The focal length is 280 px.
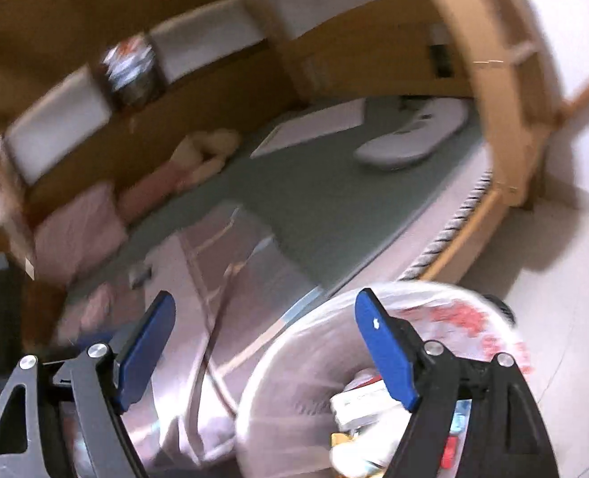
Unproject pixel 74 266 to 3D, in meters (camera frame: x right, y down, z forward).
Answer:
(-0.897, 0.133, 0.867)

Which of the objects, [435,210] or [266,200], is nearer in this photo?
[435,210]

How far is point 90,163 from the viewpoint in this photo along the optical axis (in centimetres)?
122.7

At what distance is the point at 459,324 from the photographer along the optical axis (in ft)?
0.802

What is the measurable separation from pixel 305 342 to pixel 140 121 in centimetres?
155.1

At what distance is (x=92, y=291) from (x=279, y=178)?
74.0 cm

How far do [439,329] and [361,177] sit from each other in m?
0.450

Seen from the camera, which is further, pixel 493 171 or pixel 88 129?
pixel 88 129

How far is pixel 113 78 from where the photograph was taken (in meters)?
1.257

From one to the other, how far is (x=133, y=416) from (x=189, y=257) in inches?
16.63

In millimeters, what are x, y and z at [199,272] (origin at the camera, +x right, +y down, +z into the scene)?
(-212, 77, 590)

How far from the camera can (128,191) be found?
1147mm

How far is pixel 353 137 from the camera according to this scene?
0.863 meters

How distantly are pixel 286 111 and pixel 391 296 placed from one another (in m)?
1.614

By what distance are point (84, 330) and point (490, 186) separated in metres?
1.050

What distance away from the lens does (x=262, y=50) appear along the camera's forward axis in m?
1.468

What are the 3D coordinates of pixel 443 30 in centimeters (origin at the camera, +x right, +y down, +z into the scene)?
(54.3, -69.9, 64.3)

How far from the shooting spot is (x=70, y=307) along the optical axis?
2.328ft

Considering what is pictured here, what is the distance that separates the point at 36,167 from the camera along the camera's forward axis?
3.575 feet

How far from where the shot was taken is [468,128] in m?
0.617

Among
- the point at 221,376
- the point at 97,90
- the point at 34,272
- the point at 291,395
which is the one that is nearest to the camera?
the point at 291,395

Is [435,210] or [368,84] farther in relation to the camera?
[368,84]

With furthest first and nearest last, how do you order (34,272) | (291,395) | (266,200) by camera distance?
(34,272) → (266,200) → (291,395)
